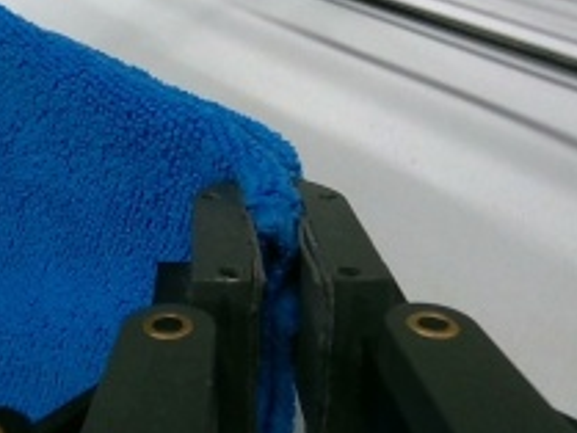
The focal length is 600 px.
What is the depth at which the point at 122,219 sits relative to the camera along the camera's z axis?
0.455 feet

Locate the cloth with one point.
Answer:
[28,260]

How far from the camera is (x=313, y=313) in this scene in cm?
8.4

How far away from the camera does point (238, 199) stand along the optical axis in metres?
0.101

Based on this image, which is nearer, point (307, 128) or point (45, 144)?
point (45, 144)

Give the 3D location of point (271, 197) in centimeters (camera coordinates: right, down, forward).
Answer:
(-0.3, -0.3, 10.2)

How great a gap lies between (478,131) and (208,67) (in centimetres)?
10.4

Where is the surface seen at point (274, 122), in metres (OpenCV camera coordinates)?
(-0.005, -0.033, 0.212)

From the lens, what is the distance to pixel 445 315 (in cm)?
7.3

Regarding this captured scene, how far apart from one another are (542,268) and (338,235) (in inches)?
3.85

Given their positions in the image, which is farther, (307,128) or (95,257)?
(307,128)

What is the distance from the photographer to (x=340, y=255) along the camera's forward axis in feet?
0.273

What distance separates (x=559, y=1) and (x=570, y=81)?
3.9 cm

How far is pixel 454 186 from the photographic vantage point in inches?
7.28

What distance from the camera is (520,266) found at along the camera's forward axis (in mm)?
168

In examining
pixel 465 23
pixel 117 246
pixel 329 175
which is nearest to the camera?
pixel 117 246

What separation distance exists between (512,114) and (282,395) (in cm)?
13.6

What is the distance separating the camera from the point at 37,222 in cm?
15.4
